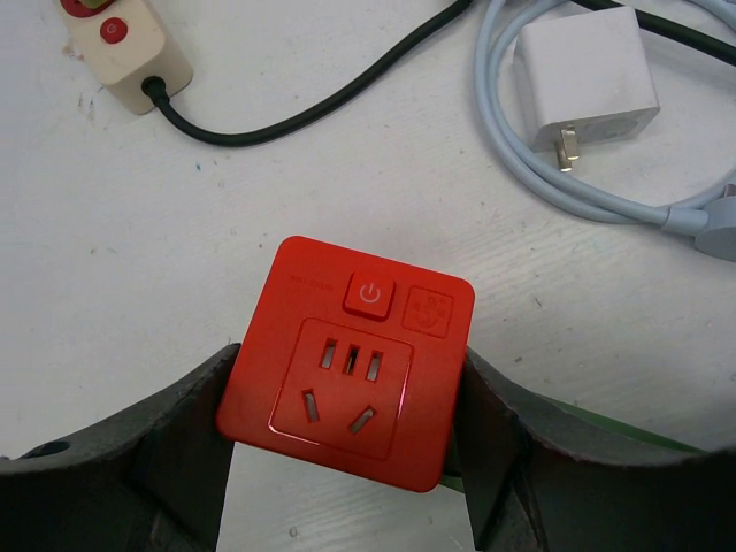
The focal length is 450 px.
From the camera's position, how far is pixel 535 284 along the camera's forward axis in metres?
0.22

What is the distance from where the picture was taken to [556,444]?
0.07 metres

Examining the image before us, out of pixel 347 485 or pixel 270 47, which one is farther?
pixel 270 47

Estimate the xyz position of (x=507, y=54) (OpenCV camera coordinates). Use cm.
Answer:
(7.3, -12.4, 24.4)

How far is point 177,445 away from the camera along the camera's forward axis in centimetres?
9.4

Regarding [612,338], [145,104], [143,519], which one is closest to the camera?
[143,519]

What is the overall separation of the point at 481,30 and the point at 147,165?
202 millimetres

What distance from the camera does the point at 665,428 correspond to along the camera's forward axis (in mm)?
198

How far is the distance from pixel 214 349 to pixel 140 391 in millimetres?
46

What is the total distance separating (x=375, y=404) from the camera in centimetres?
11.5

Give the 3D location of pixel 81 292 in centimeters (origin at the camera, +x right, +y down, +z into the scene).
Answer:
(-16.6, 0.7, 25.1)

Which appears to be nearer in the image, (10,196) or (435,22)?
(435,22)

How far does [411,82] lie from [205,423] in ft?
0.69

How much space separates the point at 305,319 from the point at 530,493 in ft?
0.23

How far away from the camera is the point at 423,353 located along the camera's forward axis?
0.12 m

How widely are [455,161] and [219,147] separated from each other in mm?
135

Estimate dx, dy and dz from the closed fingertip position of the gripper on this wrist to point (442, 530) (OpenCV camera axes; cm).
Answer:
(3.9, 8.9, 5.4)

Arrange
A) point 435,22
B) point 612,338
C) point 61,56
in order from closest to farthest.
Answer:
point 612,338, point 435,22, point 61,56

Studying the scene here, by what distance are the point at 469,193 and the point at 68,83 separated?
0.860 ft

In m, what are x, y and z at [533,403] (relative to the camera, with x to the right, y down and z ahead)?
(0.034, 0.026, 0.096)

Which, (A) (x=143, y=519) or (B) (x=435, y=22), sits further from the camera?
(B) (x=435, y=22)

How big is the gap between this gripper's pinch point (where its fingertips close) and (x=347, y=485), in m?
0.10

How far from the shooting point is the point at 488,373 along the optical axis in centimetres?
11.9

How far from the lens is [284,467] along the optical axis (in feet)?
0.71

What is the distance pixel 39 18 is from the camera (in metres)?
0.30

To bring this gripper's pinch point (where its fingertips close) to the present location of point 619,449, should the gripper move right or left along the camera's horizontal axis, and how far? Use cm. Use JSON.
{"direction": "right", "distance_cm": 4.5}

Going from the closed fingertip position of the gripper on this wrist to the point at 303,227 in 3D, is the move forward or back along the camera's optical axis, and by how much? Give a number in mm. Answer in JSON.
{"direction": "forward", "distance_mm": 93}
